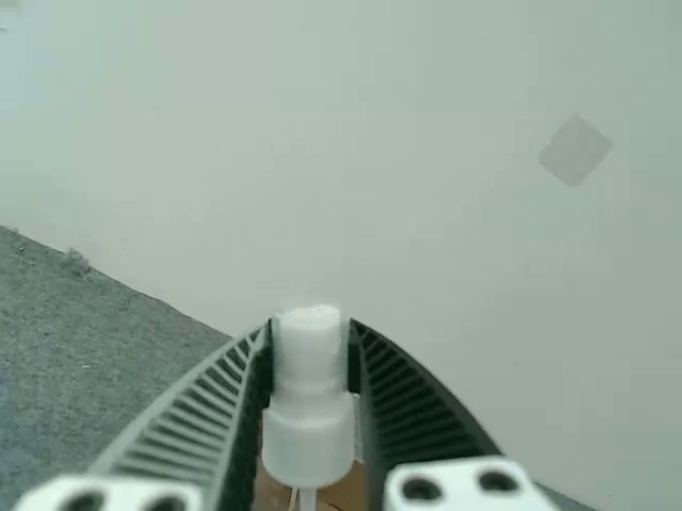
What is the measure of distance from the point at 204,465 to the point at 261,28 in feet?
1.598

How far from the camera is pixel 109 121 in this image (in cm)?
50.3

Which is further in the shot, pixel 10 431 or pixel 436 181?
pixel 436 181

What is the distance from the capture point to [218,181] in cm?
51.0

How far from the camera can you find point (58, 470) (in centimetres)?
30.3

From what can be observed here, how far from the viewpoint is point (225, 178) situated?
510 millimetres

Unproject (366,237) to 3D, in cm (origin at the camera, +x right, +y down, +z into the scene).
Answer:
(2.9, -2.3, 52.0)

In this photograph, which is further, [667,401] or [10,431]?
[667,401]

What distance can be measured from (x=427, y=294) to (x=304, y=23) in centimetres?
30.9

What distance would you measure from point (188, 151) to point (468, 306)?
347mm

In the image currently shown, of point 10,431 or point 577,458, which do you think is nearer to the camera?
point 10,431

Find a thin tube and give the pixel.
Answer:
(305, 498)

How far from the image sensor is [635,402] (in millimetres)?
556

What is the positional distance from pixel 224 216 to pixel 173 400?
1.443 feet

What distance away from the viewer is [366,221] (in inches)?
20.31

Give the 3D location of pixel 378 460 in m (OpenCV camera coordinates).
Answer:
(0.007, 0.035, 0.083)

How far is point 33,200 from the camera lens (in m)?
0.515

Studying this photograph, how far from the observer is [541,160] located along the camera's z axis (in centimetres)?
49.8

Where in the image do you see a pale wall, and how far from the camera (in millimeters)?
(373, 139), 503 millimeters
